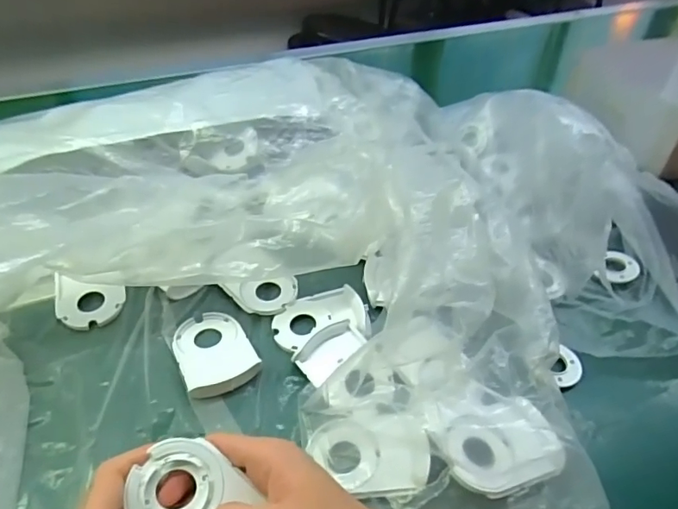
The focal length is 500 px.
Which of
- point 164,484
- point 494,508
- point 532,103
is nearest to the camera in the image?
point 164,484

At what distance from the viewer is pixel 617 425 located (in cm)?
38.2

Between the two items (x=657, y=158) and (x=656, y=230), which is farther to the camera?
(x=657, y=158)

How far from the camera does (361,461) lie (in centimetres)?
34.6

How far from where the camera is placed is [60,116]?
1.701ft

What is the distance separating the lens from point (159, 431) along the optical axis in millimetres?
363

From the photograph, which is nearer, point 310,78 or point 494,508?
point 494,508

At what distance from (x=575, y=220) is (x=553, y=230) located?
0.084 feet

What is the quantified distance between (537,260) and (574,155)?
104 mm

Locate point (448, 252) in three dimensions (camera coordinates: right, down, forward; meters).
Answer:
(0.083, -0.002, 0.377)

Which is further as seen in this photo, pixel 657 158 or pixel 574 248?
pixel 657 158

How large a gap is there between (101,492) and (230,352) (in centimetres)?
16.1

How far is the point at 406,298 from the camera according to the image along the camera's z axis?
0.345 meters

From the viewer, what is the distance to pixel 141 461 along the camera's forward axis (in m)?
0.277

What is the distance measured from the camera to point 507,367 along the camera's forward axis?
0.365 metres

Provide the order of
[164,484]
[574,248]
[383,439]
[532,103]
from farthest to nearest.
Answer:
[532,103] → [574,248] → [383,439] → [164,484]

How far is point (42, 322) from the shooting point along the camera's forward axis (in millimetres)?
435

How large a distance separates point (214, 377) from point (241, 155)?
10.24 inches

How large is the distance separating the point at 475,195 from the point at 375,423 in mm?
262

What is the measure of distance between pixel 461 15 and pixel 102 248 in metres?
1.694

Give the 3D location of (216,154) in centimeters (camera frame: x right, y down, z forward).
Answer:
(-13.4, -11.0, 55.1)

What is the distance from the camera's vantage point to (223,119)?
20.55 inches

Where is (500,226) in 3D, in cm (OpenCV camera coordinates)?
(14.5, -2.5, 44.9)
